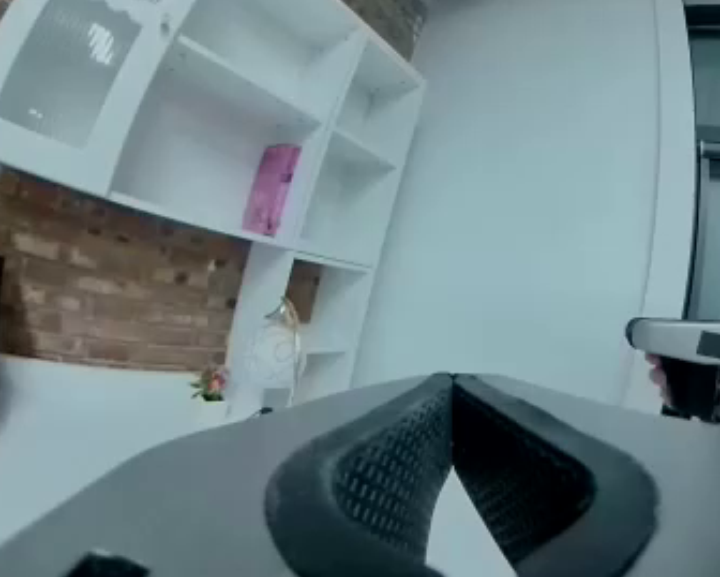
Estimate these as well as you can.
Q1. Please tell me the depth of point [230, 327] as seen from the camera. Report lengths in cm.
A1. around 111.3 cm

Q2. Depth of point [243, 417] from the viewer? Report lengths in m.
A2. around 0.922 m

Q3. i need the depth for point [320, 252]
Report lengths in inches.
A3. around 34.8 in

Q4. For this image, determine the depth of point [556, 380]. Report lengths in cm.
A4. around 77.3 cm

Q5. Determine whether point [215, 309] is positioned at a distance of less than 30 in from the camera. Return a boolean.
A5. false

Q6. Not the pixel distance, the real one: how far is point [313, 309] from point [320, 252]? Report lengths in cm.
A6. around 35.6 cm

